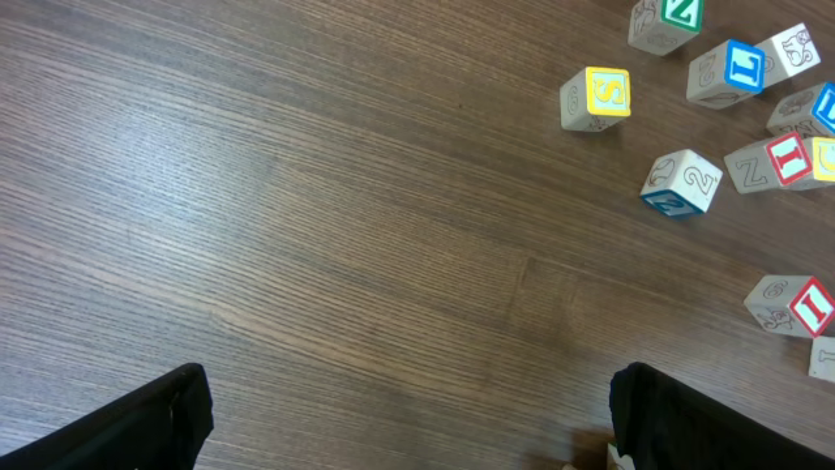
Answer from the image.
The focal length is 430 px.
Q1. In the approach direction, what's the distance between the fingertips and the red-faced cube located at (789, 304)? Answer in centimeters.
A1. 15.0 centimeters

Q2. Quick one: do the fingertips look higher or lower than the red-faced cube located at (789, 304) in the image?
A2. lower

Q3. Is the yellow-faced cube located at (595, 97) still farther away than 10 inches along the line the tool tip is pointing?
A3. no

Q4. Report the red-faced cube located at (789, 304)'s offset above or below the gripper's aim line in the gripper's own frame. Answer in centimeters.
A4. down 8.5 centimeters

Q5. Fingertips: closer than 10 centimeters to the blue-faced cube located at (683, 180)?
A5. no

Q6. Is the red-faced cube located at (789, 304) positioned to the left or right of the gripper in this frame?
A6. right

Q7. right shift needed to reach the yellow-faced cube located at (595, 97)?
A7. yes

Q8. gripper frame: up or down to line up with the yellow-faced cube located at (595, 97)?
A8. up

